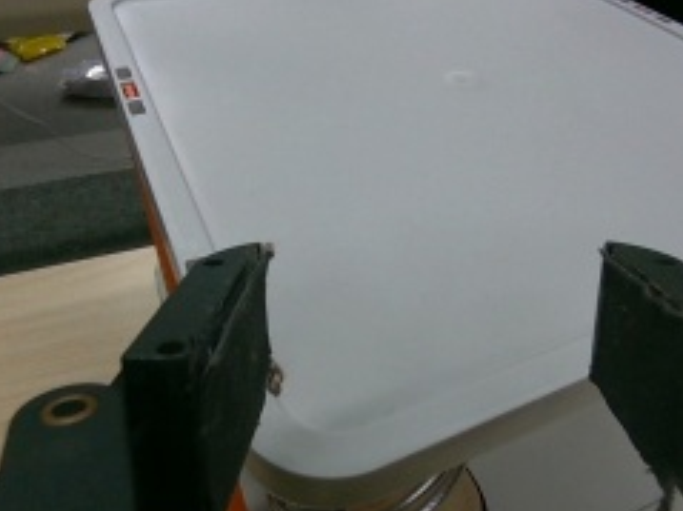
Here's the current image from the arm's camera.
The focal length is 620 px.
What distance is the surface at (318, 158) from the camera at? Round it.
The surface at (318, 158) sits about 19 cm away.

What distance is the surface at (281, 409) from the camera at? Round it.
The surface at (281, 409) sits about 12 cm away.

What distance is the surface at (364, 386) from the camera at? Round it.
The surface at (364, 386) sits about 13 cm away.

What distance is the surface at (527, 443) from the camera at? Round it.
The surface at (527, 443) sits about 30 cm away.

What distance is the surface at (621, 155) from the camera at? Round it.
The surface at (621, 155) sits about 19 cm away.

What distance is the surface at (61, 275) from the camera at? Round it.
The surface at (61, 275) sits about 39 cm away.

